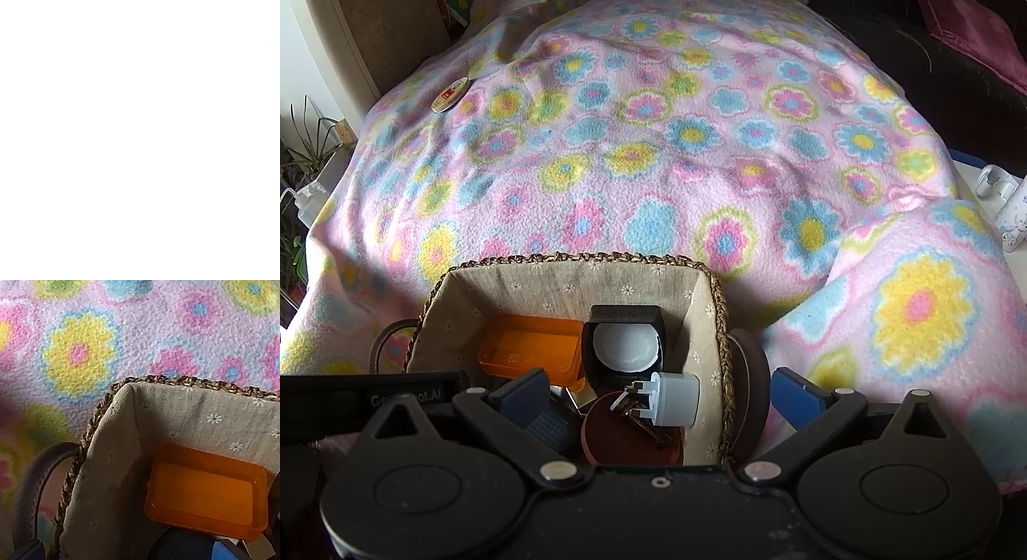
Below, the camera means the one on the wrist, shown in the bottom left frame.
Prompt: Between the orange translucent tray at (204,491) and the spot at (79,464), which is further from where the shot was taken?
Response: the orange translucent tray at (204,491)

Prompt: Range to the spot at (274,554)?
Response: 24 centimeters

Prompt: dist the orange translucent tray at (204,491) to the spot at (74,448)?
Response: 10 centimeters

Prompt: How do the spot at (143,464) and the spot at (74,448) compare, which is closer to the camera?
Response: the spot at (74,448)

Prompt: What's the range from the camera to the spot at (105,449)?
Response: 21 centimeters

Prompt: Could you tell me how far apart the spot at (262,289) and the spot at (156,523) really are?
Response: 21 centimeters

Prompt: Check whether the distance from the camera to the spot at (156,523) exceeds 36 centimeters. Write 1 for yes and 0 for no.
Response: 0

